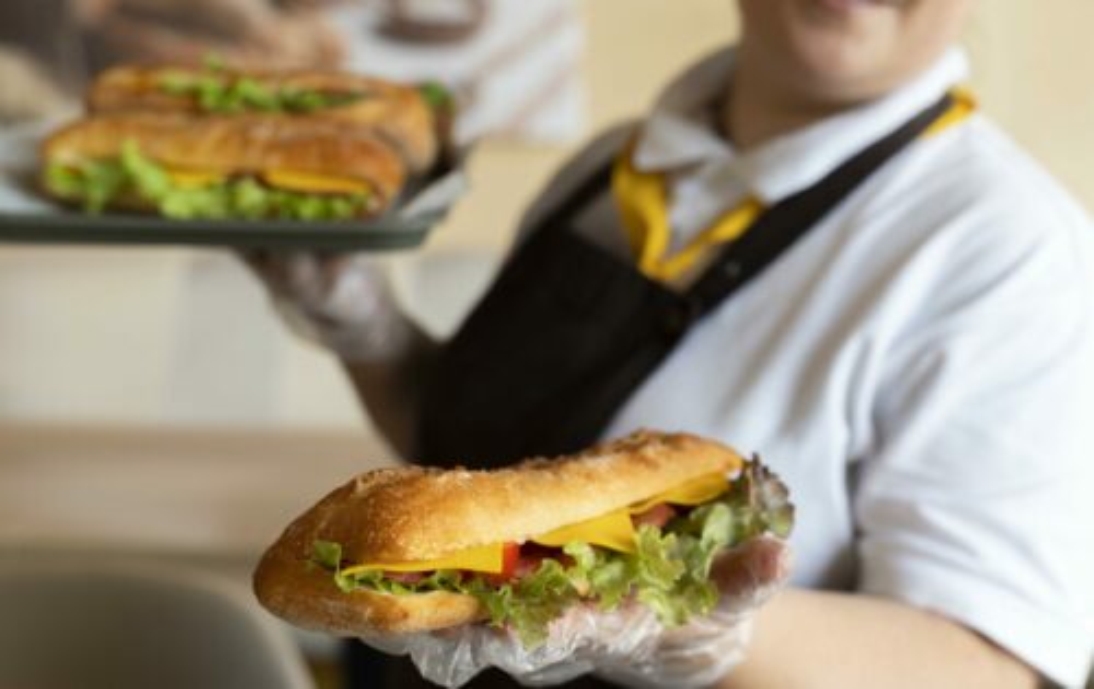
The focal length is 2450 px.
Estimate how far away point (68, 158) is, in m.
1.530
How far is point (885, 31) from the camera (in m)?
1.272
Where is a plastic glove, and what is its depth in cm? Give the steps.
Pixel: (335, 302)
Opposite edges: (246, 252), (408, 344)
Apparent span = √((408 − 246)² + (344 − 252)²) = 186 px
Physical span ≈ 11.6 cm
Distance = focal length × physical span / apparent span = 2450 × 11.6 / 186 = 152.8 cm
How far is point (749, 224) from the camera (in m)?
1.329
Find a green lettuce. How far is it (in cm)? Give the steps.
Pixel: (611, 571)
Opposite edges: (344, 589), (790, 528)
Apparent span = √((790 − 344)² + (589 − 528)²) = 450 px
Physical span ≈ 17.8 cm
Distance = focal length × physical span / apparent span = 2450 × 17.8 / 450 = 96.9 cm
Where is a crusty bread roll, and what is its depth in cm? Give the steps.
Pixel: (460, 523)
Opposite edges: (254, 589), (736, 453)
Apparent span = √((736 − 254)² + (589 − 453)²) = 501 px
Physical span ≈ 19.1 cm
Distance = focal length × physical span / apparent span = 2450 × 19.1 / 501 = 93.4 cm
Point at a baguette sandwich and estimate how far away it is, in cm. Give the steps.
Pixel: (521, 541)
Opposite edges: (254, 580), (784, 501)
Apparent span = √((784 − 254)² + (580 − 501)²) = 536 px
Physical span ≈ 20.7 cm
Distance = focal length × physical span / apparent span = 2450 × 20.7 / 536 = 94.6 cm
